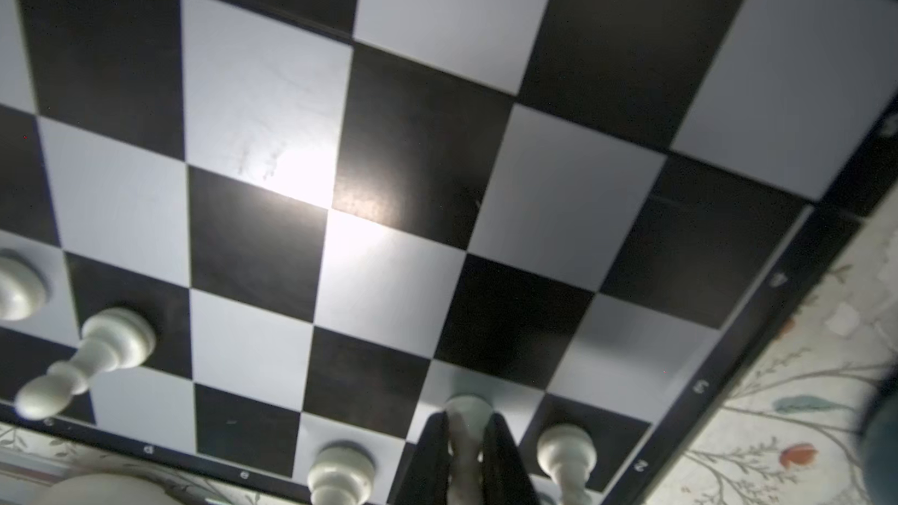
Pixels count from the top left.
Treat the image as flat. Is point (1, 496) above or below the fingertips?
Below.
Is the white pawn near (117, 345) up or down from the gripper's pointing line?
Up.
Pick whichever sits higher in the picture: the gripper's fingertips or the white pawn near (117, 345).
The white pawn near (117, 345).
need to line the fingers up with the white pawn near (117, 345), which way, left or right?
Left.
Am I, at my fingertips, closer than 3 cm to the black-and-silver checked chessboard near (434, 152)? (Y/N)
N.
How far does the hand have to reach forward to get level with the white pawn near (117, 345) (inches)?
Approx. 0.3 in.
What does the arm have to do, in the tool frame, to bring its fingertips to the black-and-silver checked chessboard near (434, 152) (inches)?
Left 0.2 in / up 2.6 in / forward 0.5 in.
